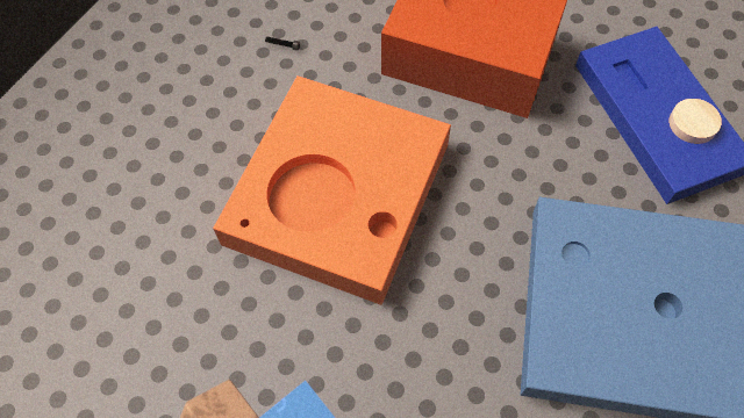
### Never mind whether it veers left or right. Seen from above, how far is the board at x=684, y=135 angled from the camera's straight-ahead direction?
~20 deg

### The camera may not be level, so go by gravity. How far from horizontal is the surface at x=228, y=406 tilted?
~30 deg

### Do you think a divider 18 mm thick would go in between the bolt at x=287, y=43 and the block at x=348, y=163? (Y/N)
Y

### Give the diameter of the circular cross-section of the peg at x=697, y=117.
~27 mm

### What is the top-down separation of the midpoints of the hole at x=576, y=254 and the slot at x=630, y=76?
~129 mm

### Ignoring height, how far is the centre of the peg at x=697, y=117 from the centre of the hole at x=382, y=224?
~194 mm

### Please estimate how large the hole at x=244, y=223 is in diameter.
~5 mm

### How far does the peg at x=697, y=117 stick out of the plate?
~7 mm

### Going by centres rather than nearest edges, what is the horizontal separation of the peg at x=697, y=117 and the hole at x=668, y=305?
~119 mm

